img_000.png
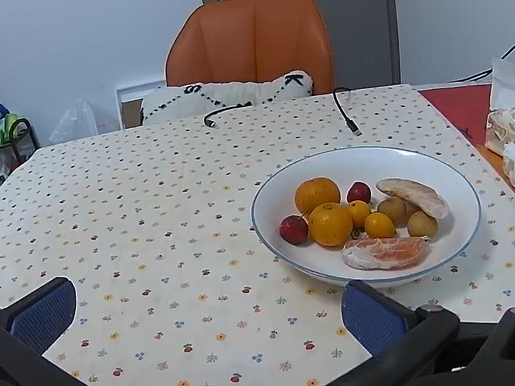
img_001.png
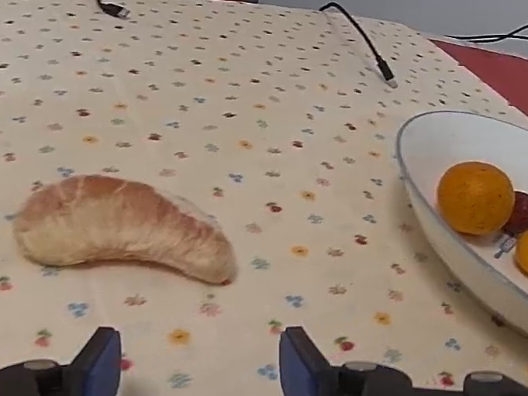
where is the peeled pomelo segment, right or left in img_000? Right.
